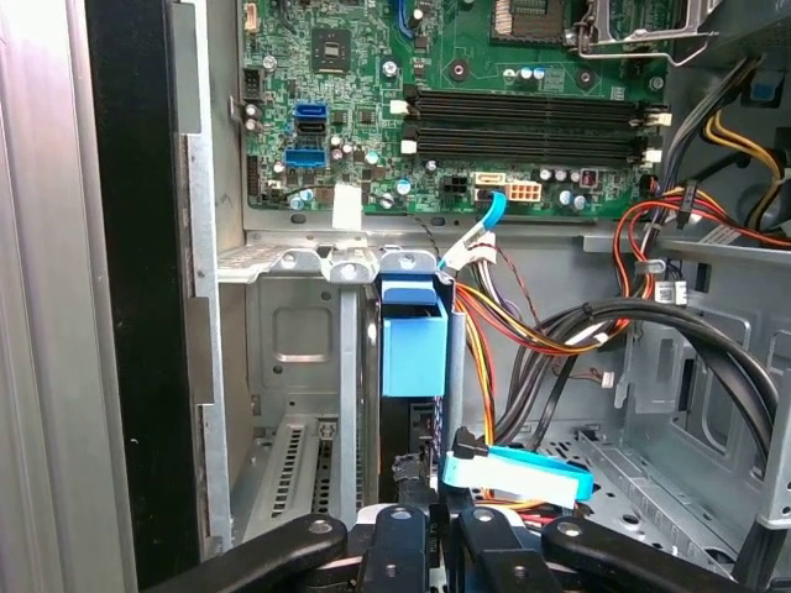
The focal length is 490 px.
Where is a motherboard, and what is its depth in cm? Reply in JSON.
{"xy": [424, 104], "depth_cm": 27.5}
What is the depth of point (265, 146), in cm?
27.8
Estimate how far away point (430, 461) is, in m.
0.171
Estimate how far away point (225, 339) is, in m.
0.249
